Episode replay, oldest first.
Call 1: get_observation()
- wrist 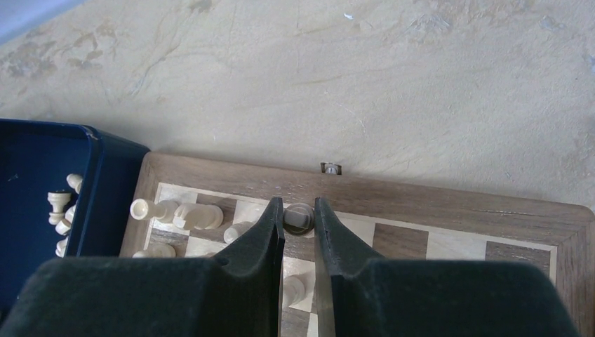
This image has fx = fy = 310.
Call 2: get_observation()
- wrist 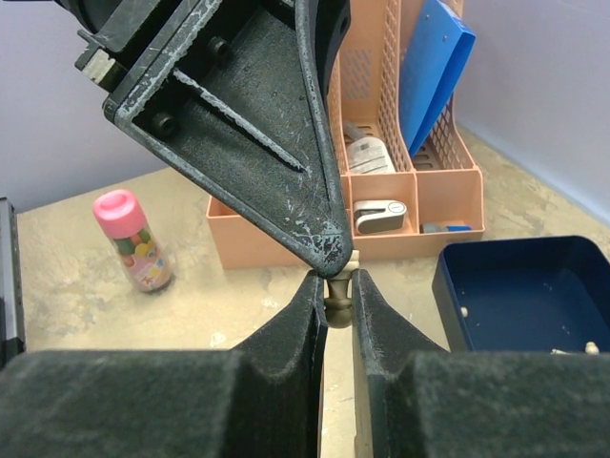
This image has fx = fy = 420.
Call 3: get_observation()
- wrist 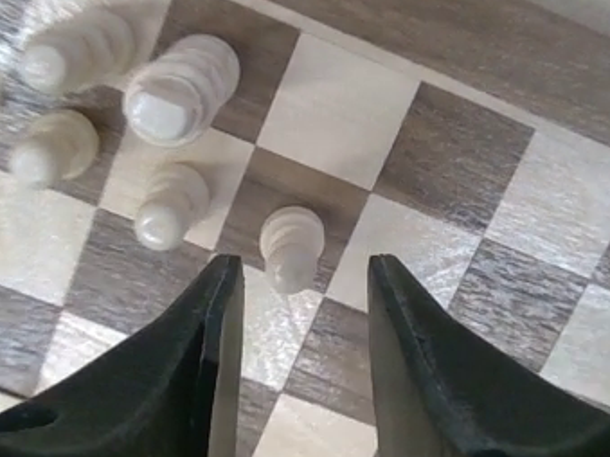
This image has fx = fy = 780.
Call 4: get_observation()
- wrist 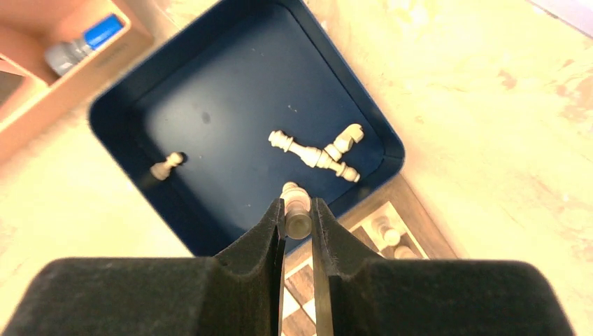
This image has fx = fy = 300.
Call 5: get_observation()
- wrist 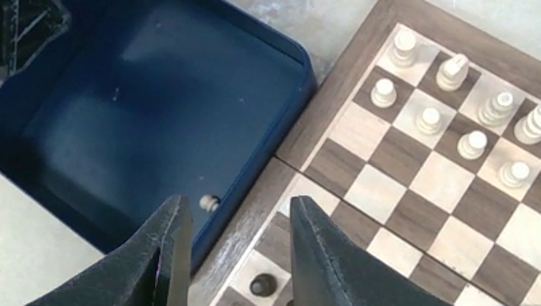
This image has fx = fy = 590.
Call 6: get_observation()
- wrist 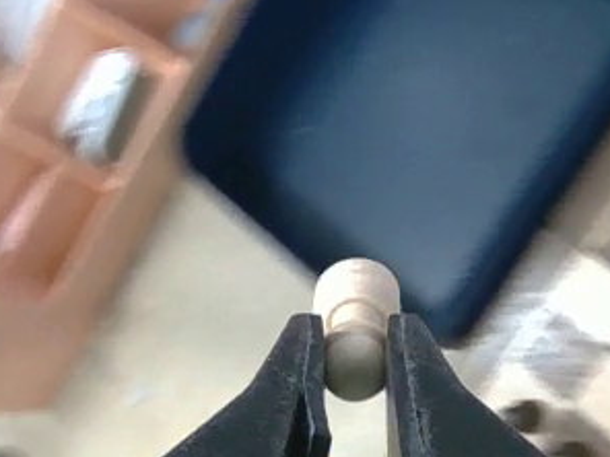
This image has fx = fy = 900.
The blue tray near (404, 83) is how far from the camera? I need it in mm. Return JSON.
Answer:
{"value_mm": 468}
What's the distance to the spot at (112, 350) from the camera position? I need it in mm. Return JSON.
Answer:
{"value_mm": 557}
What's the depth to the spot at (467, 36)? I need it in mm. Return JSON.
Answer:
{"value_mm": 451}
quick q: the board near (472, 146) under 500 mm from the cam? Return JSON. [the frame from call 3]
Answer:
{"value": true}
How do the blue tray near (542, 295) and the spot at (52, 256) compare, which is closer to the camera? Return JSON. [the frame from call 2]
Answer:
{"value": "blue tray near (542, 295)"}
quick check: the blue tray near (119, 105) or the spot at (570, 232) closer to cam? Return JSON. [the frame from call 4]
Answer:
{"value": "blue tray near (119, 105)"}
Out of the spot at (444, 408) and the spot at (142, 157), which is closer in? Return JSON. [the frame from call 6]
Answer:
{"value": "spot at (444, 408)"}
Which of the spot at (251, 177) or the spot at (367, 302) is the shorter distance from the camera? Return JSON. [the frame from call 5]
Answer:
{"value": "spot at (367, 302)"}
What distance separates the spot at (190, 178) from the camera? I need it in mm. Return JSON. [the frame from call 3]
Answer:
{"value_mm": 188}
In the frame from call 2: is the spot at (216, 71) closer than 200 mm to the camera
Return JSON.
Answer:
{"value": true}
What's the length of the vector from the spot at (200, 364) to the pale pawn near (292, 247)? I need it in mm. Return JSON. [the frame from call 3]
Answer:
{"value_mm": 99}
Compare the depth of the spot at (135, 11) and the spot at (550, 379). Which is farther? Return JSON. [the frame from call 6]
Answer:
{"value": "spot at (135, 11)"}
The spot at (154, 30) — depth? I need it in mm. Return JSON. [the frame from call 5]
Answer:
{"value_mm": 452}
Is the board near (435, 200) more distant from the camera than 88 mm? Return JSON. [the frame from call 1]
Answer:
{"value": true}
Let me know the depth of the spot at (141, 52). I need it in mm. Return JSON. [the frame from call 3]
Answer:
{"value_mm": 182}
